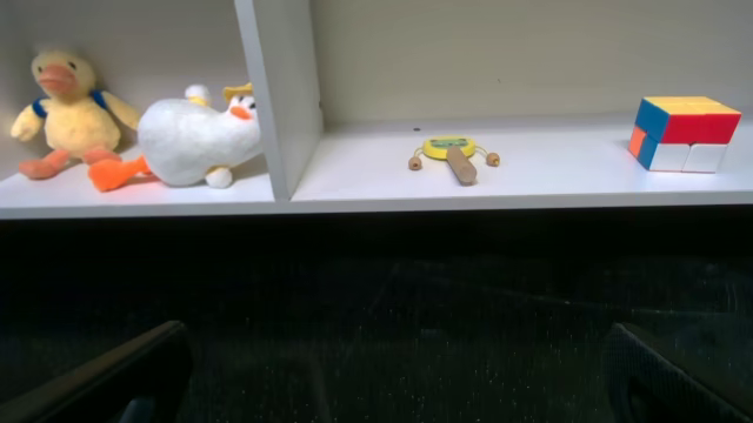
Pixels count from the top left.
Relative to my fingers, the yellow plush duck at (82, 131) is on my left.
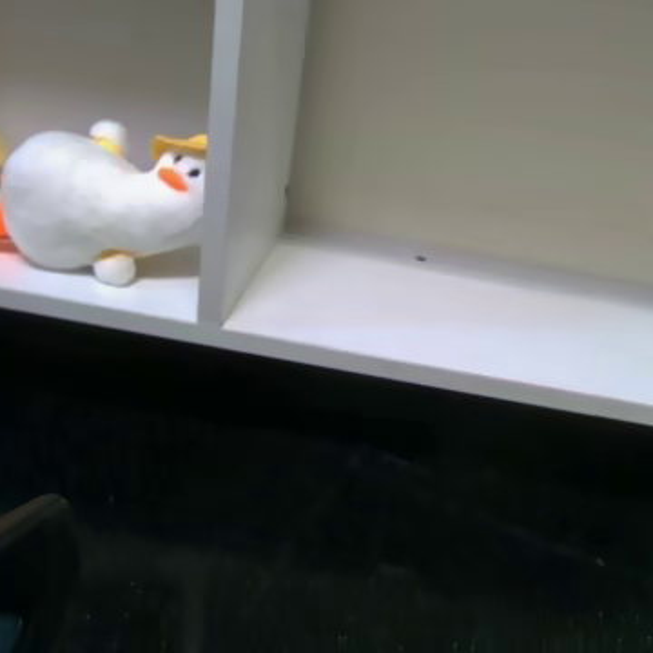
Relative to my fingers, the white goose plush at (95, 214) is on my left.
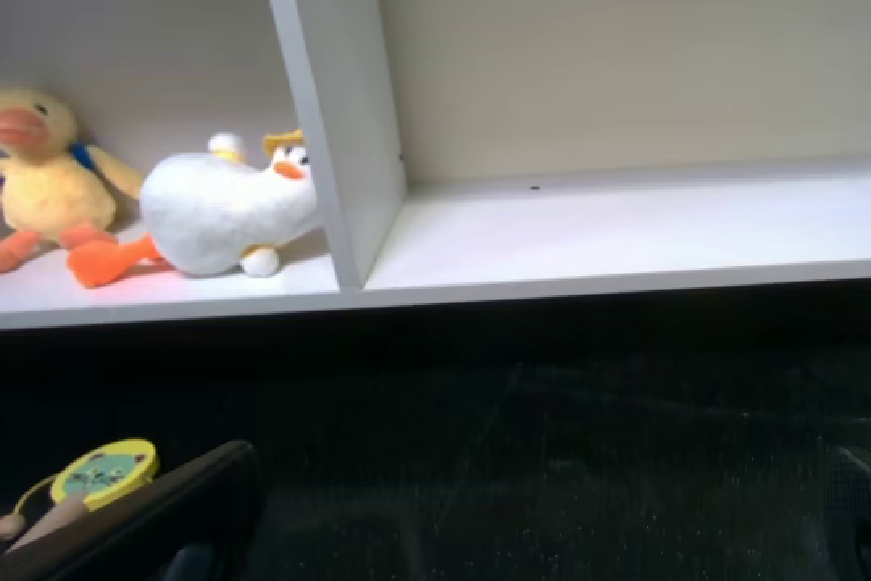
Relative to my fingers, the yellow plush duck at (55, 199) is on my left.
